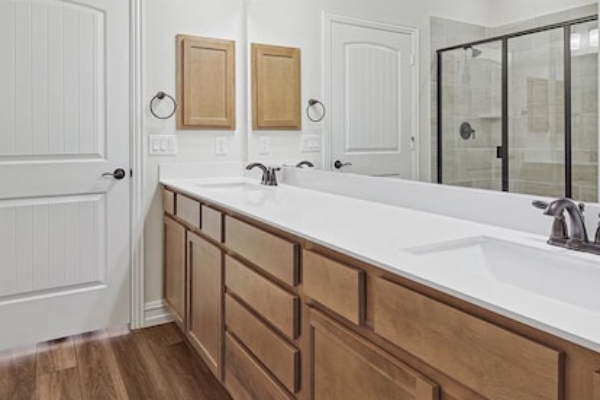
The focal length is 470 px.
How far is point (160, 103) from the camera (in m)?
2.766
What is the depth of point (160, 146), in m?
2.783
